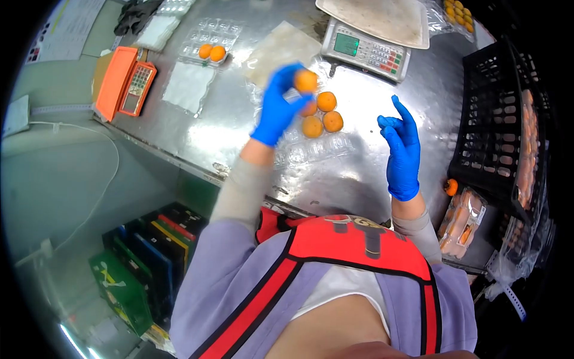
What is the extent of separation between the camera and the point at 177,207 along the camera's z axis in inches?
56.35

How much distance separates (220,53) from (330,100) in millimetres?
356

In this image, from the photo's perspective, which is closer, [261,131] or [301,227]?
[301,227]

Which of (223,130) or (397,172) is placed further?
(223,130)

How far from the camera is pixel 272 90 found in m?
0.299

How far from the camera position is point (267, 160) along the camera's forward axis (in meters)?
0.330

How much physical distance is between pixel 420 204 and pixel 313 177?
0.283 metres

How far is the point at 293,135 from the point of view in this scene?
1.542 ft

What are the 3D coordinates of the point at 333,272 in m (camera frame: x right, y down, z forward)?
(0.069, 0.121, 0.204)

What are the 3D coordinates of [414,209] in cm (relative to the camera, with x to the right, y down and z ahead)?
(23.8, 5.8, 25.7)

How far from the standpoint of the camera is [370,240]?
0.231m

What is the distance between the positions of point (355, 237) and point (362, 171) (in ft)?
0.858

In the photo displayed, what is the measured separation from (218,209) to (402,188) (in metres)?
0.338

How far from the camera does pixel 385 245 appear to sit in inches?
8.69

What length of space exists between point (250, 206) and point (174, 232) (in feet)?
3.751

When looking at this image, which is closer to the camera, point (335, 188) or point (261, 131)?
point (261, 131)

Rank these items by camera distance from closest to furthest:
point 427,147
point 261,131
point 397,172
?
1. point 397,172
2. point 261,131
3. point 427,147

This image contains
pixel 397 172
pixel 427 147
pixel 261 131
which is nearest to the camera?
pixel 397 172

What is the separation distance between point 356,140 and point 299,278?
0.377 metres

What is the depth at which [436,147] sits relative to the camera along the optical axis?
15.05 inches

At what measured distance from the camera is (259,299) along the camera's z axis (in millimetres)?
168

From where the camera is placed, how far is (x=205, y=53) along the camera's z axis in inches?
17.49

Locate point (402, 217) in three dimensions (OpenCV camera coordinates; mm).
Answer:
(226, 75, 278)
